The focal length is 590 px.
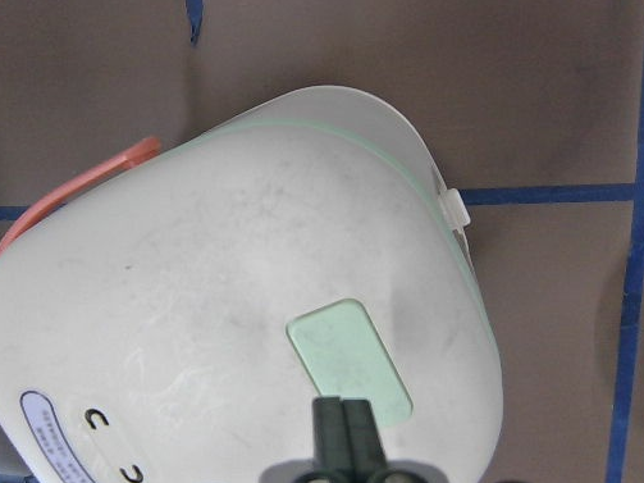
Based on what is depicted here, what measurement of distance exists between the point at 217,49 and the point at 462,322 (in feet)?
0.754

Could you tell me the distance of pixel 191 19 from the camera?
1.097 ft

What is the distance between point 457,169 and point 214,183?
0.200m

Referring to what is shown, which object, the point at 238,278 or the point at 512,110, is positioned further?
the point at 512,110

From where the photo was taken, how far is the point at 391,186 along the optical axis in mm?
180

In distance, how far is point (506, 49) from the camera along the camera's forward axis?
315 mm

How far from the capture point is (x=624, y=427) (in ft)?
1.272

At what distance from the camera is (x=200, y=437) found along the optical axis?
20.4cm

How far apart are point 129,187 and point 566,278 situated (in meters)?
0.269

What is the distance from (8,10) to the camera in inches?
13.74

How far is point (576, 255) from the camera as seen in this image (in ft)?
1.151

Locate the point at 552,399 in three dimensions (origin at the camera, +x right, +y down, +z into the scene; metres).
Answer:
(0.147, 0.101, 0.388)

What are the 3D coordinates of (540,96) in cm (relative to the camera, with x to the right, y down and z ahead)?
(11.8, -7.8, 32.1)

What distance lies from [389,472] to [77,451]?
0.475 ft

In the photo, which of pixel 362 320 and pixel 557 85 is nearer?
pixel 362 320

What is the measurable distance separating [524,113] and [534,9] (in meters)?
0.054

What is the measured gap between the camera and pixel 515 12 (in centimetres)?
30.7

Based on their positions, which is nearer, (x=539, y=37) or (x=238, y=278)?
(x=238, y=278)

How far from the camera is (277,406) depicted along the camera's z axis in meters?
0.194

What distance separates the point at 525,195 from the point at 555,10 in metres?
0.100

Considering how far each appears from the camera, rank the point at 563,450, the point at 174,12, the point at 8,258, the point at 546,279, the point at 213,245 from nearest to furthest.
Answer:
the point at 213,245 < the point at 8,258 < the point at 174,12 < the point at 546,279 < the point at 563,450

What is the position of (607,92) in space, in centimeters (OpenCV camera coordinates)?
(15.1, -7.9, 31.5)

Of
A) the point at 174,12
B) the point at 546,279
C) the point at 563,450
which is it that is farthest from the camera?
the point at 563,450
